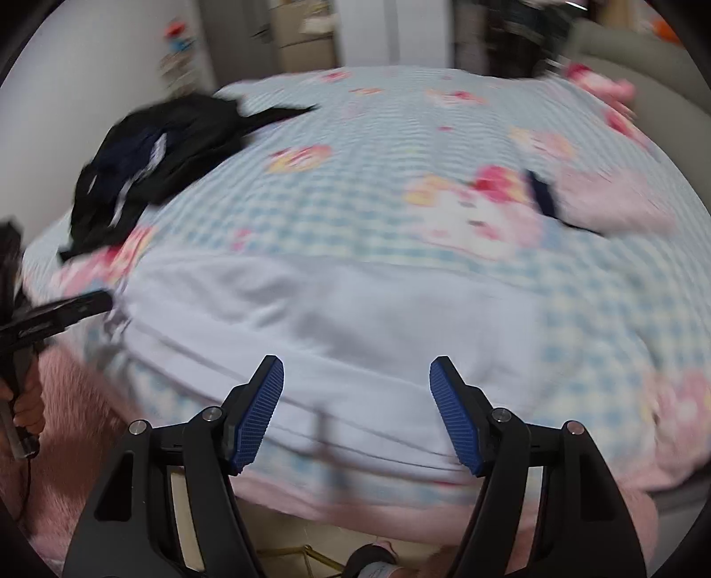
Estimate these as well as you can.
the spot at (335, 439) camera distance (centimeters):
14.5
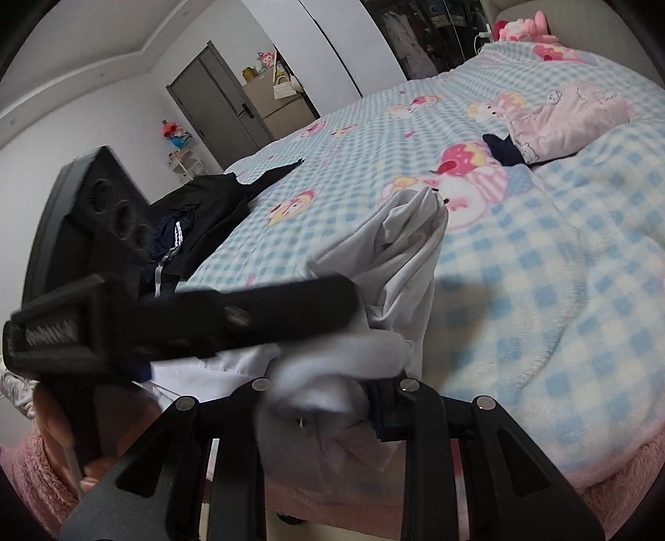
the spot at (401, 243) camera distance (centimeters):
11.9
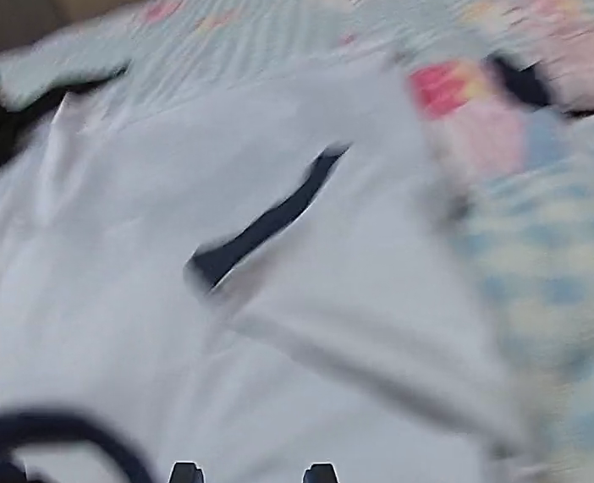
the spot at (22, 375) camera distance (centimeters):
20.9
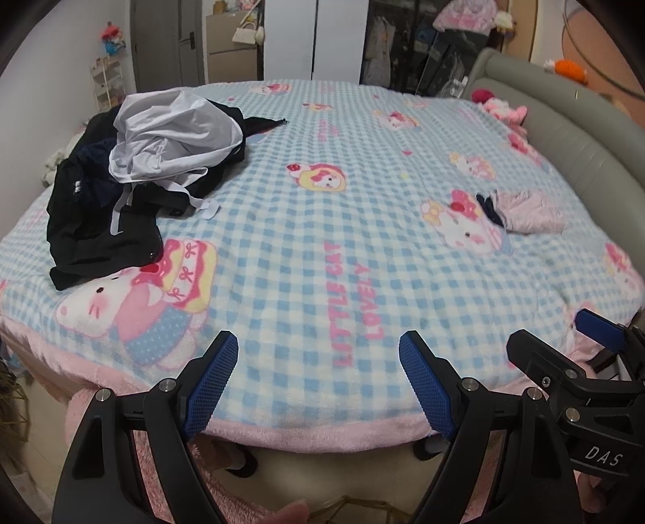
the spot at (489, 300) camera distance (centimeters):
28.6
